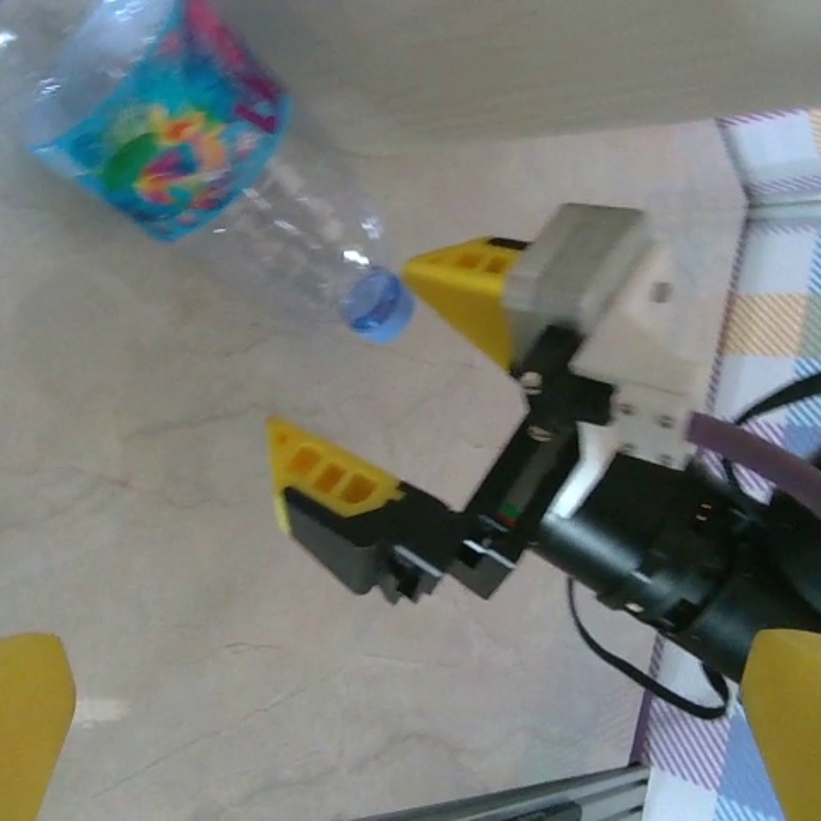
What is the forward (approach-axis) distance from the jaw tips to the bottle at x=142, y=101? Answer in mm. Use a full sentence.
Along where the gripper points, the separation between its tips and the bottle at x=142, y=101 is 134 mm.

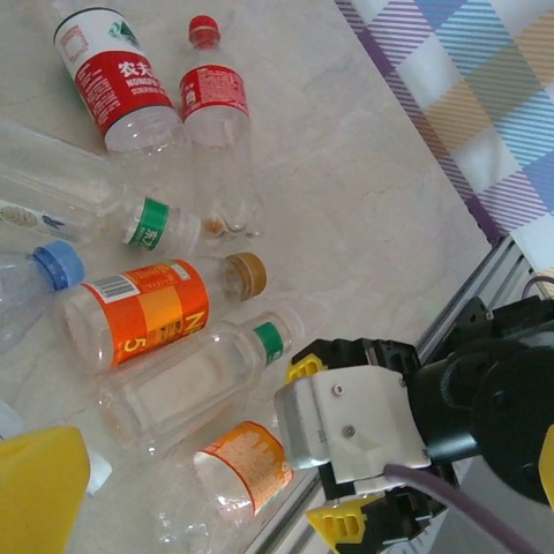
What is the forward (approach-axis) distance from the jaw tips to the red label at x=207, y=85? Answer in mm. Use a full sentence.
Along where the gripper points, the separation between its tips and the red label at x=207, y=85 is 370 mm.

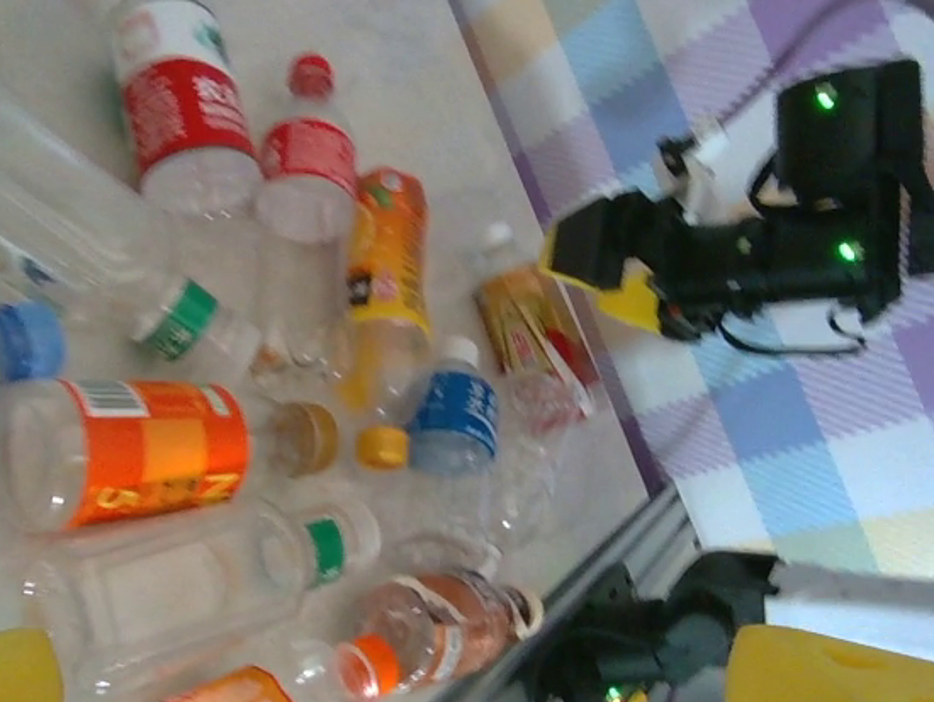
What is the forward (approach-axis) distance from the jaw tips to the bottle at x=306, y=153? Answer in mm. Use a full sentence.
Along where the gripper points, the separation between its tips and the bottle at x=306, y=153 is 349 mm.

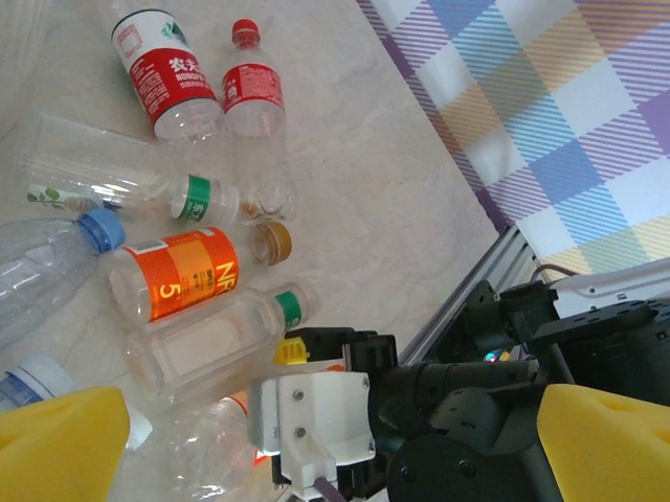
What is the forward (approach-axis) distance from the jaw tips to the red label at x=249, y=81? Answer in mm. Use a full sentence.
Along where the gripper points, the separation between its tips and the red label at x=249, y=81 is 372 mm.

